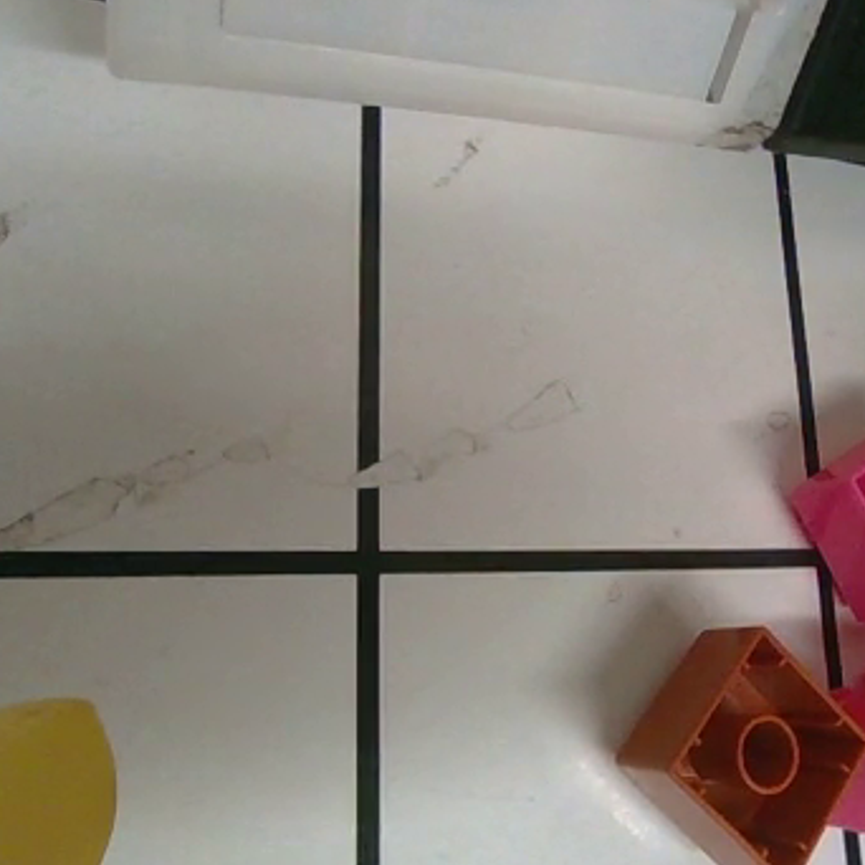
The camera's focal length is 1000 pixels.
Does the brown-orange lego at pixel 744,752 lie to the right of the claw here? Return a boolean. True
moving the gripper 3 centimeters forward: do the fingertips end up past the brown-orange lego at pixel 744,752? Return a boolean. False
